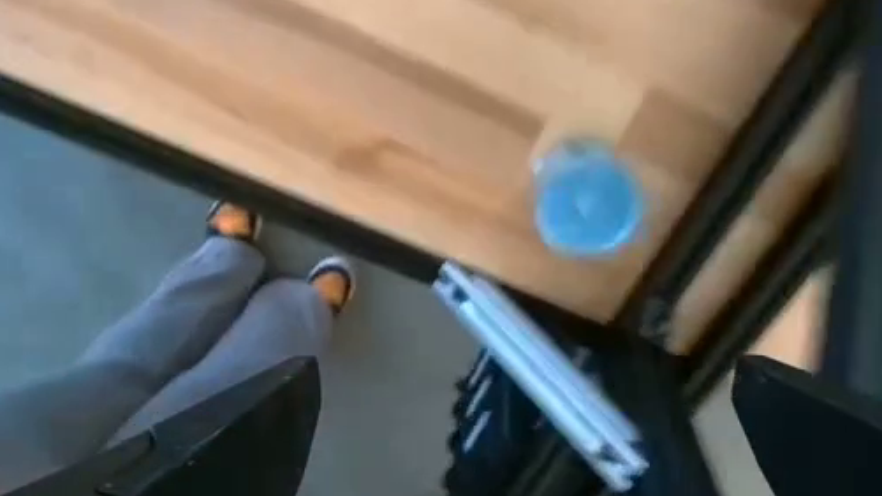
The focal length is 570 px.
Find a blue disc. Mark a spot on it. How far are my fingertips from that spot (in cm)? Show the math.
Where the fingertips would meet: pixel (539, 374), depth ~ 10.9 cm
Blue disc: pixel (588, 199), depth ~ 26.9 cm
Forward = object depth - fingertip depth = 26.9 - 10.9 = 16.0 cm
Right of the fingertips ~ 3.9 cm
Down from the fingertips ~ -5.5 cm
Total distance = sqrt(forward**2 + right**2 + down**2) = sqrt(16.0**2 + 3.9**2 + (-5.5)**2) = 17.4 cm
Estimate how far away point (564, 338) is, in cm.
34.4
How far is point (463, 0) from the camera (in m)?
0.264
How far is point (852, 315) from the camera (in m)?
0.174
